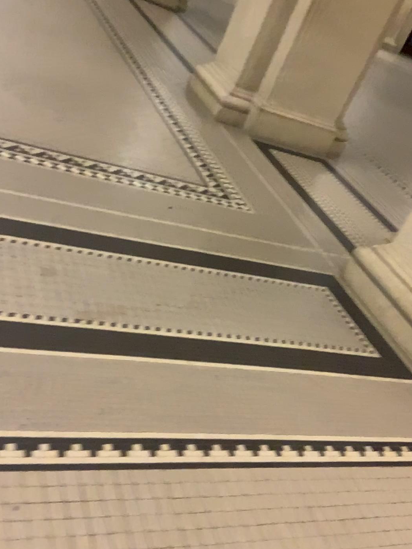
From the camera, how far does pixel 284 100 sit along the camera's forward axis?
4.57 meters

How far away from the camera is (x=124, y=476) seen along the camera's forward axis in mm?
1591

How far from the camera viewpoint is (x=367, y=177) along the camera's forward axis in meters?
4.95

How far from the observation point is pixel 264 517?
1657 millimetres

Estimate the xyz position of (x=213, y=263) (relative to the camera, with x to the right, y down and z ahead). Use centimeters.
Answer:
(3, -5, 273)

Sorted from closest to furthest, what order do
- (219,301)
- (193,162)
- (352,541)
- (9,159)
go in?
(352,541)
(219,301)
(9,159)
(193,162)

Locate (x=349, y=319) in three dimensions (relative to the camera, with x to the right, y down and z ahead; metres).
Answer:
(0.64, 0.20, 2.79)

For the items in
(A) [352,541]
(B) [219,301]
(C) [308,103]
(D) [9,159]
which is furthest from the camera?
(C) [308,103]

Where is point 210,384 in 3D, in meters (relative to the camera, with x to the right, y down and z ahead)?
(0.02, 0.35, 2.03)

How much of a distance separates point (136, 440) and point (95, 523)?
0.91ft

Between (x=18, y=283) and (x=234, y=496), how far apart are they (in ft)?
3.13

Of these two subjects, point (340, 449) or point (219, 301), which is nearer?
point (340, 449)

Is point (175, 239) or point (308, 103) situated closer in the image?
point (175, 239)

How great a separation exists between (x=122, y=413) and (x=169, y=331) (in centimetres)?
46

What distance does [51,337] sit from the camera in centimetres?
191

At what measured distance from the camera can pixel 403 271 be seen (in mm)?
2831

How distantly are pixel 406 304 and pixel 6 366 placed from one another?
174 centimetres

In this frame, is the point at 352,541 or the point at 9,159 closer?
the point at 352,541

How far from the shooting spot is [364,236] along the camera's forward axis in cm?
378

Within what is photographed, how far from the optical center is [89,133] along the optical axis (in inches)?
134

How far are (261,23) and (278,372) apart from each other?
302 centimetres

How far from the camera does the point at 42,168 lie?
111 inches

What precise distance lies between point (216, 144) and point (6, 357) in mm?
2657
